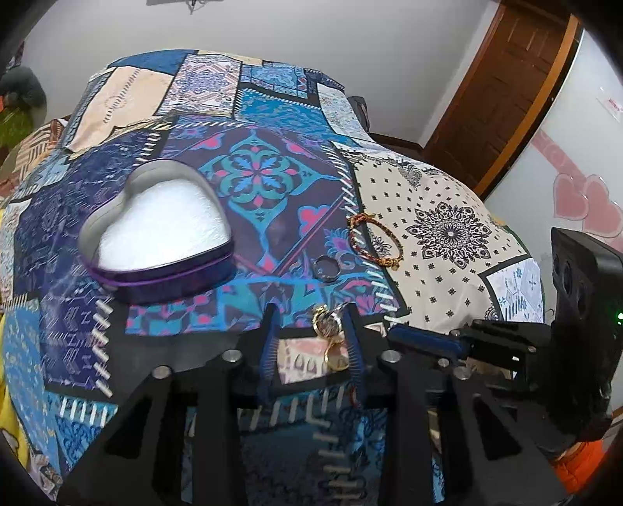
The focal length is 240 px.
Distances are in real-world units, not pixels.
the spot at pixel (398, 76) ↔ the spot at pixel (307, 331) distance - 1854 millimetres
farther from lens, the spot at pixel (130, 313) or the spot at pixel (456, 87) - The spot at pixel (456, 87)
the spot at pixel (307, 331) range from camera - 141 millimetres
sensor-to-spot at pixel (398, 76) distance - 1303 millimetres
